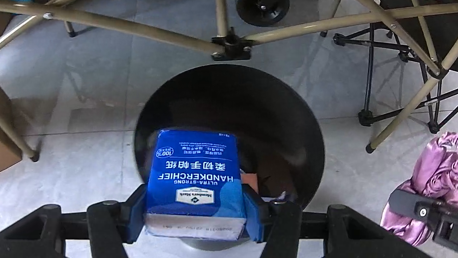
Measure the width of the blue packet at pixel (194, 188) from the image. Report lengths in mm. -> ~48 mm.
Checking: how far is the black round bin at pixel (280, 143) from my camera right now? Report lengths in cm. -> ~39.1 cm.
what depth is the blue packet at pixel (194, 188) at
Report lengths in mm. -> ~135 mm.
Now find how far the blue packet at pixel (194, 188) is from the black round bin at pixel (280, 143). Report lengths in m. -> ~0.286 m.
